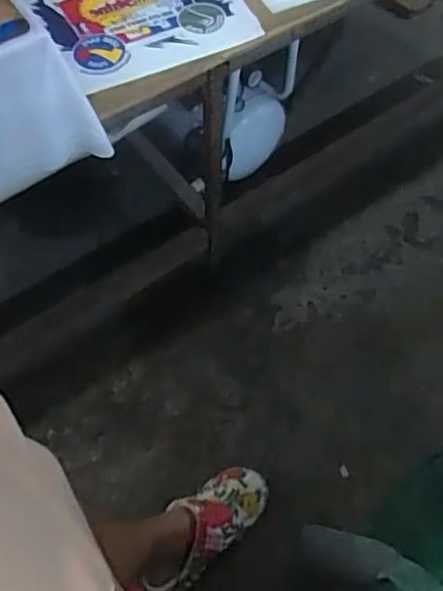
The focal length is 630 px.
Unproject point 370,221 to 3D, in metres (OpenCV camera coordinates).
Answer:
(0.392, -0.200, 1.659)

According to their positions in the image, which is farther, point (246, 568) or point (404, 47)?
point (404, 47)

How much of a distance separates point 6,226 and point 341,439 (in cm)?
97.6

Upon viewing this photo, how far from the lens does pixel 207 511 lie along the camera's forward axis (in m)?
1.234

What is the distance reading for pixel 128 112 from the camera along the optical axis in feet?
2.818

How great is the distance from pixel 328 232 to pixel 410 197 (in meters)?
0.276

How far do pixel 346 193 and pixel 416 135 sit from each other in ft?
1.009

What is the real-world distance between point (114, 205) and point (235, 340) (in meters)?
0.482

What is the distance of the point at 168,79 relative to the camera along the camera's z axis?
2.838 feet

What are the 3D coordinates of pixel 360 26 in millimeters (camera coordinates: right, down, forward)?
(468, -895, 1985)

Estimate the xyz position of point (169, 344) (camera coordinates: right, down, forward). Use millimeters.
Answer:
(-114, 99, 1440)

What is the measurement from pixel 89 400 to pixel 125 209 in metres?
0.497

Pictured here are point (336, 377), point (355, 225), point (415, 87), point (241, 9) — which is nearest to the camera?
point (241, 9)

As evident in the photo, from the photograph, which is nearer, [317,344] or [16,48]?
[16,48]

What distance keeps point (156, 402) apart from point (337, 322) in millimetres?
472

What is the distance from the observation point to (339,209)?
165.0 centimetres

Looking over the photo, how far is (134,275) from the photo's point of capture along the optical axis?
136.4cm

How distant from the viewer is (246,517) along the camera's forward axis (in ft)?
4.077

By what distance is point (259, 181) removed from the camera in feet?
5.192

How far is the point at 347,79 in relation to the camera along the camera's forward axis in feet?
6.482

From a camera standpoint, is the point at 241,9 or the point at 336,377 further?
the point at 336,377

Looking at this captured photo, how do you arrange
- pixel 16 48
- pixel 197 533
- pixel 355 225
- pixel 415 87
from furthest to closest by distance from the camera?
pixel 415 87
pixel 355 225
pixel 197 533
pixel 16 48

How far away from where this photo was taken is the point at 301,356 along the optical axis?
1504 mm
